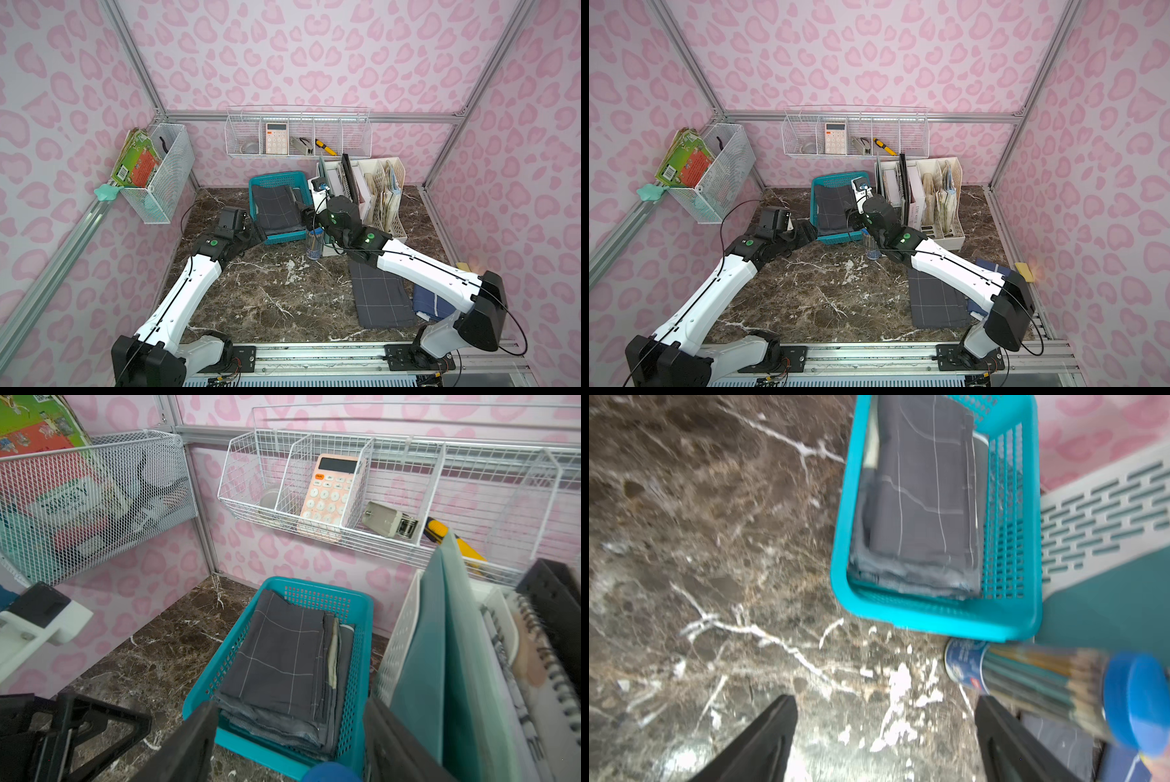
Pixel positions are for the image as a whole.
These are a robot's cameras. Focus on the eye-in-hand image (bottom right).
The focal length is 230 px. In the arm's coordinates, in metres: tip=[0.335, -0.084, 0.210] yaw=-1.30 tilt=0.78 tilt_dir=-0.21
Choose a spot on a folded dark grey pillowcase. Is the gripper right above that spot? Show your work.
Folded dark grey pillowcase: at (922, 492)
Where the gripper would land: (816, 657)
Gap right in the picture ≈ 0.099 m
Gap up in the picture ≈ 0.179 m
Picture right, in the arm's axes = (cos(yaw), sin(yaw)) = (cos(-1.30), sin(-1.30)) = (0.267, -0.964)
Picture up, in the arm's axes = (-sin(yaw), cos(yaw)) = (0.964, 0.267)
Move = gap right × picture right + gap up × picture up = 0.099 × (0.267, -0.964) + 0.179 × (0.964, 0.267) = (0.199, -0.048) m
Target = tip + move = (0.335, -0.084) + (0.199, -0.048) = (0.534, -0.132) m
Distance to move = √(0.199² + (-0.048)²) = 0.205 m
Lined up (within 0.02 m)? 0.205 ≥ 0.02, so no
